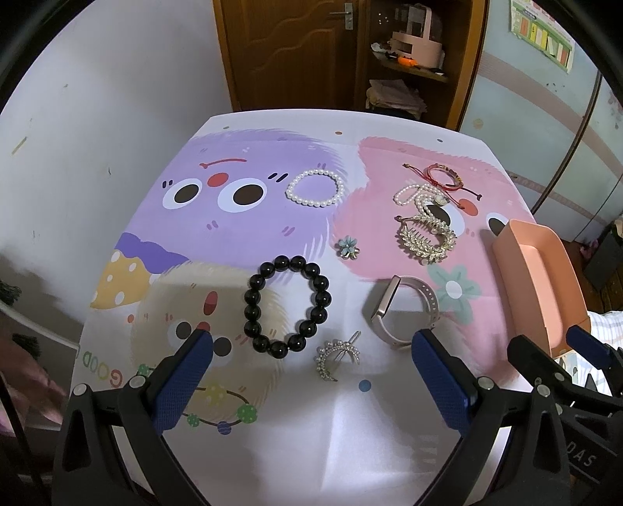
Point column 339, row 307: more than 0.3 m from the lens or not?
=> nope
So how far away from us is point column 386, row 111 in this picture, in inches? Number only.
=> 39.6
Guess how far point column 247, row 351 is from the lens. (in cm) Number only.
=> 19.5
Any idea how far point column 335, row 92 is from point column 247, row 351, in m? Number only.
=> 1.646
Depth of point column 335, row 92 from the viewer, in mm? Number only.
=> 1285
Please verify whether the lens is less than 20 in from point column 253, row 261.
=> yep
